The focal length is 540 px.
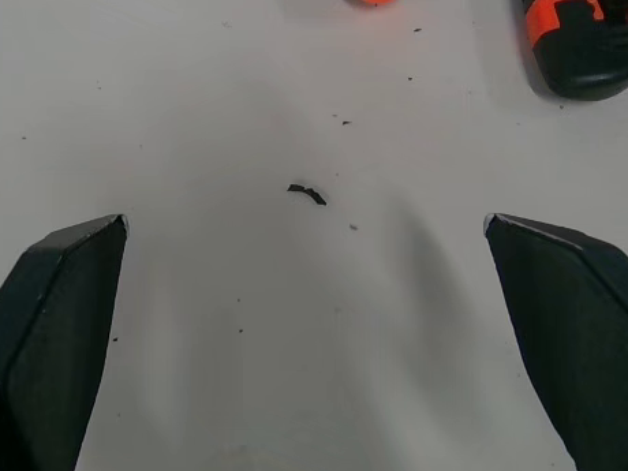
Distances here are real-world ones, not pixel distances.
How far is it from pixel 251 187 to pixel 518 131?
0.078 m

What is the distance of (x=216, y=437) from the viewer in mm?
135

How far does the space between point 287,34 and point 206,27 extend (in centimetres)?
2.5

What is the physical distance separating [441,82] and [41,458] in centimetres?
14.2

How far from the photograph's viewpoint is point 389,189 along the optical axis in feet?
0.506

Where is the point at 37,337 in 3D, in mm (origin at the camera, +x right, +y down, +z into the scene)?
(-33, 12, 63)

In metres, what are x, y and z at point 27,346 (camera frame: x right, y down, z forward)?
(-0.034, 0.013, 0.061)

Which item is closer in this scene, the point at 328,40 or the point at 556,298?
the point at 556,298

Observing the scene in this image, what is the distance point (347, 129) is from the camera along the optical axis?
0.158 metres

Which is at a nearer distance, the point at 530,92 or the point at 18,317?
the point at 18,317

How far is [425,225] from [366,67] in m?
0.051

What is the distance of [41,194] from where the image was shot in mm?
147

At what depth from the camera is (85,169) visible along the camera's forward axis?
15.0 centimetres

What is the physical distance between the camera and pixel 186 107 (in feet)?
0.515

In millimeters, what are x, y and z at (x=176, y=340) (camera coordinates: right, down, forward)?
(-36, 27, 140)

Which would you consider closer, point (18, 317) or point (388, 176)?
point (18, 317)

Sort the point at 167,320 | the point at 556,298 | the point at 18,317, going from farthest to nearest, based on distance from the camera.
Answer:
the point at 167,320 → the point at 556,298 → the point at 18,317

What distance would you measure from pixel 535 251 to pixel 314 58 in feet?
0.325

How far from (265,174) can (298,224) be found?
0.058ft

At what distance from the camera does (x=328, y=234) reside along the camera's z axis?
15.0 cm

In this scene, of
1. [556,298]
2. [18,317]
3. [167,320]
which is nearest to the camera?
[18,317]

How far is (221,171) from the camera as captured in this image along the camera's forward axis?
153mm

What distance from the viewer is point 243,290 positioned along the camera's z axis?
14.5 cm
